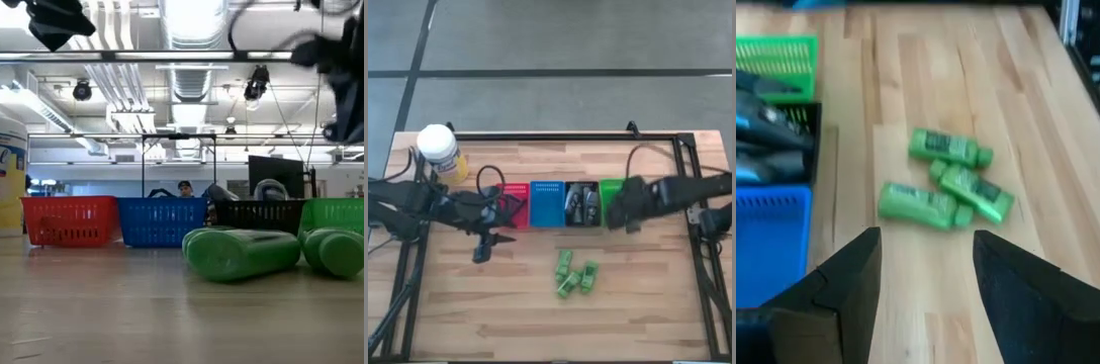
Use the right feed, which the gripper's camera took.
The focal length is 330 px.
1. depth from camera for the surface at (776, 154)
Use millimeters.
Roughly 338mm.
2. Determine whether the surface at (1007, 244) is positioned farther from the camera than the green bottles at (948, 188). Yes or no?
No.
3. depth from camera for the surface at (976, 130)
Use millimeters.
Roughly 439mm.
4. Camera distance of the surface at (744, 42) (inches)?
Roughly 16.3in.
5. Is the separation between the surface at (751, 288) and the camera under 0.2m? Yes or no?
No.
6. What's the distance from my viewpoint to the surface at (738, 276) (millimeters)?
Roughly 306mm.
